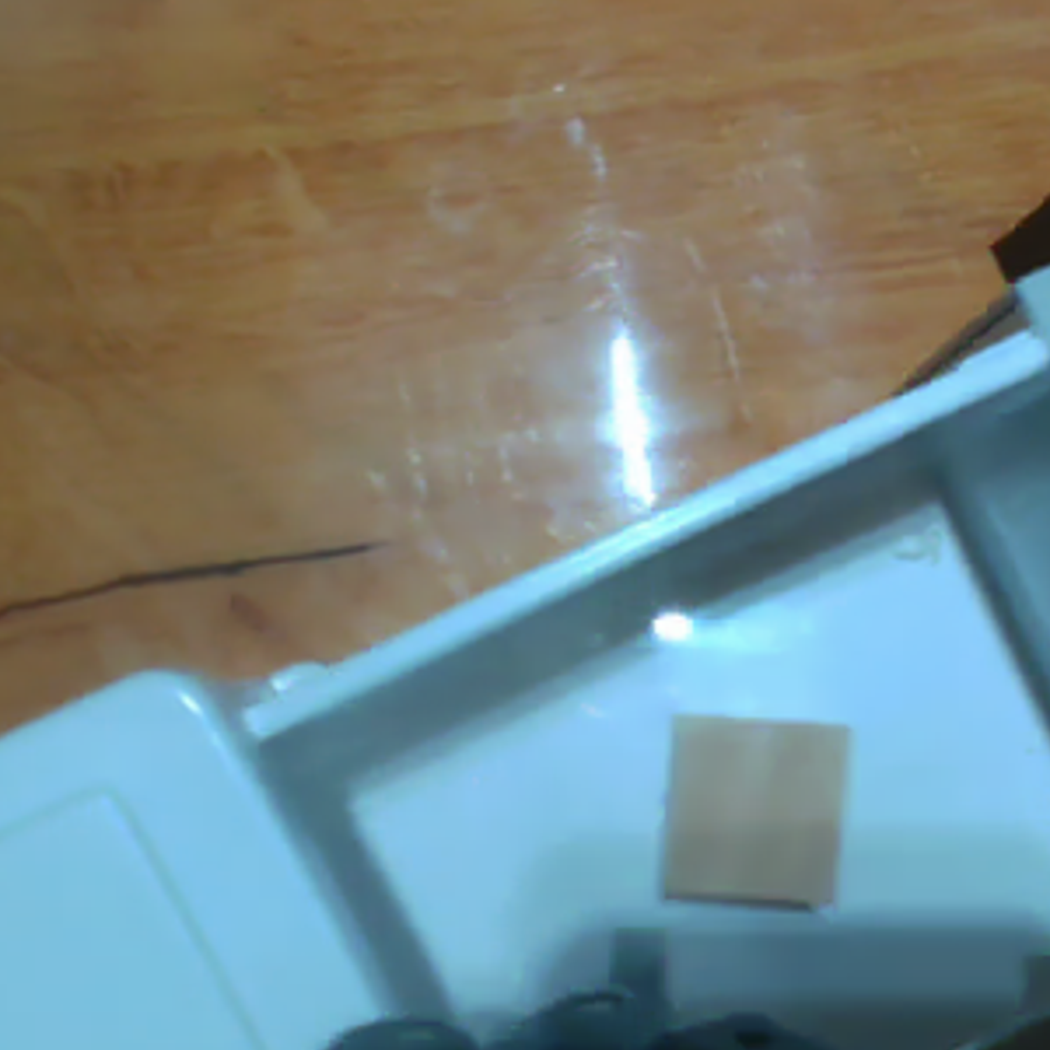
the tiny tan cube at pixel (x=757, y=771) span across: 1.3 in
